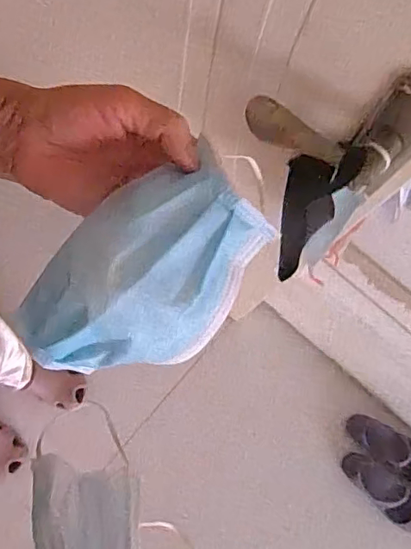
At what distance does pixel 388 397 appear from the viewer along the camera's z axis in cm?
130.6

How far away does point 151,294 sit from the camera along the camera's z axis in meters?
0.28

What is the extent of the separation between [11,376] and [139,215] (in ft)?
3.14

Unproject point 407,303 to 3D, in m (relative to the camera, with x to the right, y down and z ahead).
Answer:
(0.334, 0.048, 0.937)

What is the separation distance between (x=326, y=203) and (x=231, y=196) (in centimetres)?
23.5

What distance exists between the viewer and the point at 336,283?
3.298 feet

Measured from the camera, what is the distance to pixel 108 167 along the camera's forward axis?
30.9cm

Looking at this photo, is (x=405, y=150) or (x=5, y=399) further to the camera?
(x=5, y=399)

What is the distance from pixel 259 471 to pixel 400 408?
14.15 inches

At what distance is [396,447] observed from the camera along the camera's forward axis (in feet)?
4.24

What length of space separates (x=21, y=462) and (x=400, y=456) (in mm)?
866

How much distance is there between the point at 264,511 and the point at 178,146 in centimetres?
118.5

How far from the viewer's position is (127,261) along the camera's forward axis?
0.28 m

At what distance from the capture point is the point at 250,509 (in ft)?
4.20

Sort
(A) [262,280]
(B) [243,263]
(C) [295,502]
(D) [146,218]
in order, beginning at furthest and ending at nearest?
(C) [295,502], (A) [262,280], (B) [243,263], (D) [146,218]

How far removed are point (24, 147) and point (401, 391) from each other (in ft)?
3.70

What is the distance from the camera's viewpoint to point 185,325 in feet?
0.97

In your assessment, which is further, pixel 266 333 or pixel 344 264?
pixel 266 333

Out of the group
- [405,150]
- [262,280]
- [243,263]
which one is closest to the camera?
[243,263]

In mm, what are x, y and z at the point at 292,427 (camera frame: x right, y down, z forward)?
(209, 374, 1356)

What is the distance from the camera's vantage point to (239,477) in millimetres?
1306

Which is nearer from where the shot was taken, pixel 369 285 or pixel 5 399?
pixel 369 285

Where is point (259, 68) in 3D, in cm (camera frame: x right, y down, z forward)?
(5.3, -20.7, 54.1)
